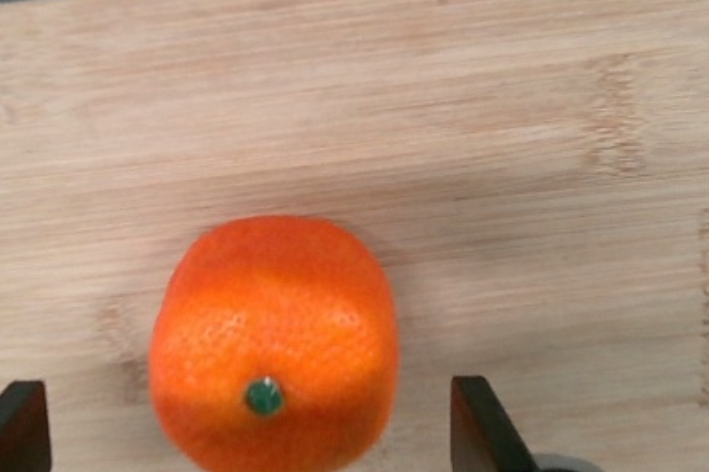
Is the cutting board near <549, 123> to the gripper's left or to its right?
right
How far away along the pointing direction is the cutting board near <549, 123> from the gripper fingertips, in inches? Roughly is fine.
2
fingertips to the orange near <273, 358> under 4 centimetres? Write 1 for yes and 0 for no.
1
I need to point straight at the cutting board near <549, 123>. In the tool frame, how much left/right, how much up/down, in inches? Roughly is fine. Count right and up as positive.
(3, 3)
